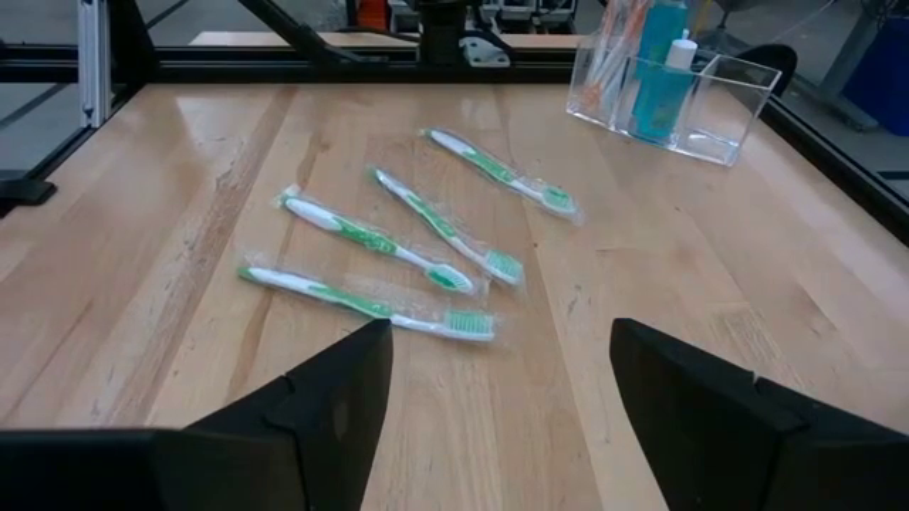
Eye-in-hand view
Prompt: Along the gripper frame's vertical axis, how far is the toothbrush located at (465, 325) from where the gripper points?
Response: Down 3.3 in

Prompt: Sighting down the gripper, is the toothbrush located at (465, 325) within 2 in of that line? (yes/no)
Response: No

